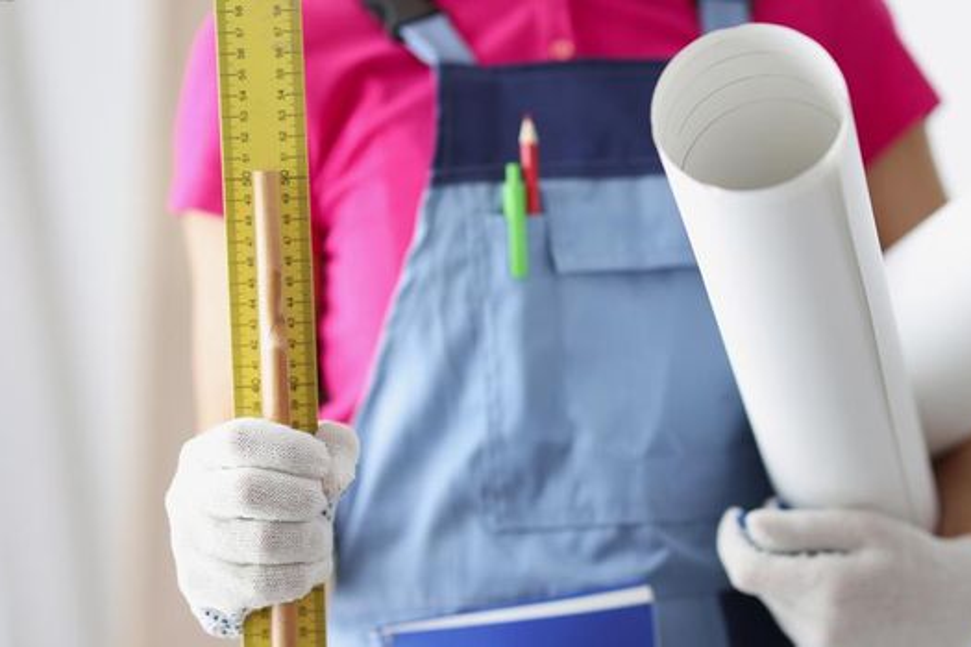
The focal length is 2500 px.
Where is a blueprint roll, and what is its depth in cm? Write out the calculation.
Pixel: (792, 268)
Endpoints: (722, 32), (870, 509)
Apparent size = √((870 - 722)² + (509 - 32)²) = 499 px
Real size ≈ 23.9 cm
Distance from the camera = focal length × real size / apparent size = 2500 × 23.9 / 499 = 119.7 cm
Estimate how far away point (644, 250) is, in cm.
140.9
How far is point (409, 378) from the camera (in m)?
1.420
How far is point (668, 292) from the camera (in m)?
1.408
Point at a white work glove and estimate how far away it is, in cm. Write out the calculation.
Pixel: (256, 516)
Endpoints: (196, 618), (324, 422)
Apparent size = √((324 - 196)² + (618 - 422)²) = 234 px
Real size ≈ 11.3 cm
Distance from the camera = focal length × real size / apparent size = 2500 × 11.3 / 234 = 120.7 cm
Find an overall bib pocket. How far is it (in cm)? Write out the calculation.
Pixel: (603, 368)
Endpoints: (600, 182), (611, 524)
Apparent size = √((611 - 600)² + (524 - 182)²) = 342 px
Real size ≈ 19.2 cm
Distance from the camera = focal length × real size / apparent size = 2500 × 19.2 / 342 = 140.4 cm
